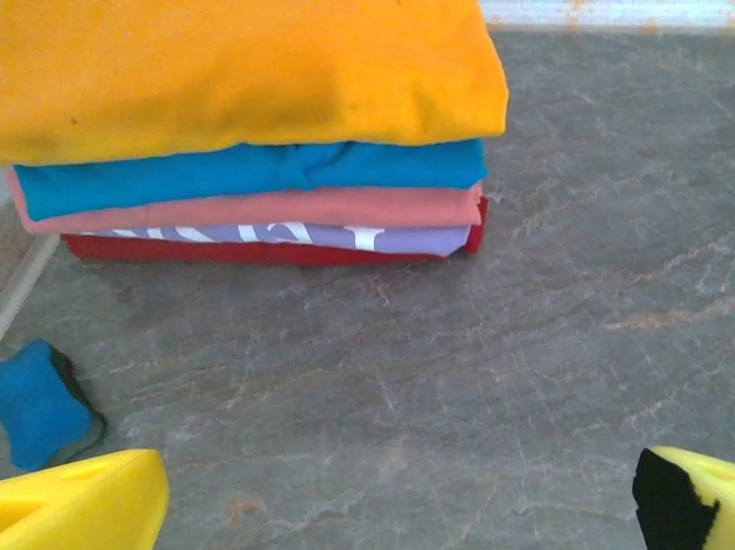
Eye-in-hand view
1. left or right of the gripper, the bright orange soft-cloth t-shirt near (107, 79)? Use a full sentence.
Aligning the TCP with the bright orange soft-cloth t-shirt near (107, 79) requires a shift to the left.
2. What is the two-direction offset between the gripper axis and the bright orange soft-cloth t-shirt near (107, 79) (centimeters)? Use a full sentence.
To center the bright orange soft-cloth t-shirt near (107, 79) on the tool axis, the gripper moves 11cm to the left and 7cm up.
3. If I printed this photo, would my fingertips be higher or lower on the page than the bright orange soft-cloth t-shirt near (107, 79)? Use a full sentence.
In the photo, the fingertips appear lower than the bright orange soft-cloth t-shirt near (107, 79).
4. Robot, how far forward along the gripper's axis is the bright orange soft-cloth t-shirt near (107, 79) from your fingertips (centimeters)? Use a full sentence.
Only counting the approach direction, the bright orange soft-cloth t-shirt near (107, 79) is forward of the fingertip plane by 13cm.
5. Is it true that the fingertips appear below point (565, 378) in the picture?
Yes.
